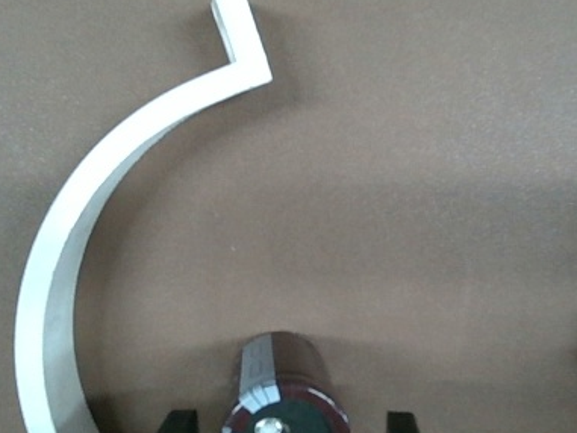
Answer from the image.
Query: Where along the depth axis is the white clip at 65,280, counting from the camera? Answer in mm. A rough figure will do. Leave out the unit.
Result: 156
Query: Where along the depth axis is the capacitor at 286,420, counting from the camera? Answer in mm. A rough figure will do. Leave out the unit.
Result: 132
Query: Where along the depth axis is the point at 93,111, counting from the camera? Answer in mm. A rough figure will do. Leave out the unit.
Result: 171
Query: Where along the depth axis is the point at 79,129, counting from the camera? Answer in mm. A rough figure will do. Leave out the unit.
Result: 171
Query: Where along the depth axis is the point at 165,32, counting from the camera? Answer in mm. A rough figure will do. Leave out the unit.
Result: 171
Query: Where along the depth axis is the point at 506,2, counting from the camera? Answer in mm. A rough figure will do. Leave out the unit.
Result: 175
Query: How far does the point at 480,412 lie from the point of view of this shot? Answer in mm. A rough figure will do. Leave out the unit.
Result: 182
